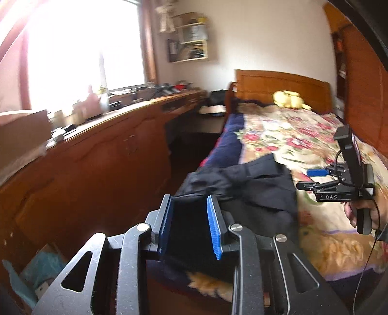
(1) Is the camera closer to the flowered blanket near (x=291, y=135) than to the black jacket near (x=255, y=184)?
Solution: Nope
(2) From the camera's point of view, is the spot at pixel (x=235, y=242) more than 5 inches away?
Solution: Nope
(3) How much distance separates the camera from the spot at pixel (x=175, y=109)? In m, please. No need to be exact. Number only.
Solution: 1.17
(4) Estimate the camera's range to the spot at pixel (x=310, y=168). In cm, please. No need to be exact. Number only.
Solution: 48
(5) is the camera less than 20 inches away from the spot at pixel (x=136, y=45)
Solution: Nope
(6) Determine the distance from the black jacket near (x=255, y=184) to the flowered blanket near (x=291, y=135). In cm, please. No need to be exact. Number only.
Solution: 78
